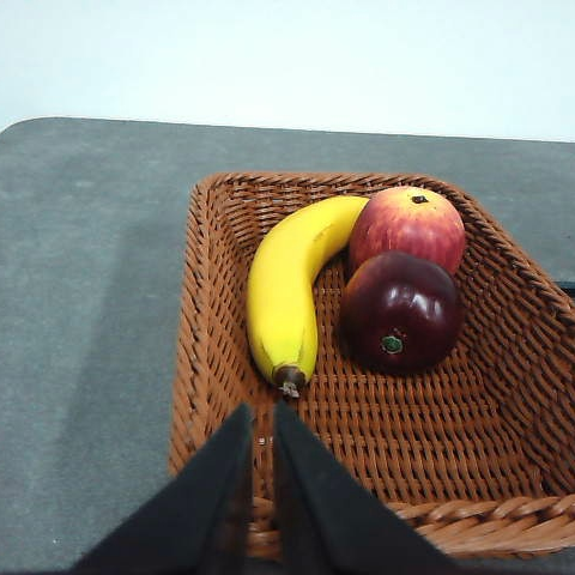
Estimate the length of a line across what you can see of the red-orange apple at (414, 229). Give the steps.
True size ≈ 6.7 cm
Opposite edges: (354, 226), (465, 232)
Size in pixels = √((465 − 354)² + (232 − 226)²) = 111 px
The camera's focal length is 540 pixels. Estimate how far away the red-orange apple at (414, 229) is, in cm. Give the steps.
Distance = focal length × true size / size in pixels = 540 × 6.7 / 111 = 32.6 cm
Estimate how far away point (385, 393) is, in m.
0.29
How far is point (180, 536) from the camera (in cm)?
7.3
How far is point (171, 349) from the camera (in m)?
0.32
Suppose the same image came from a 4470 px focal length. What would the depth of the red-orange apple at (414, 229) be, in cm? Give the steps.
Distance = focal length × true size / size in pixels = 4470 × 6.7 / 111 = 269.8 cm
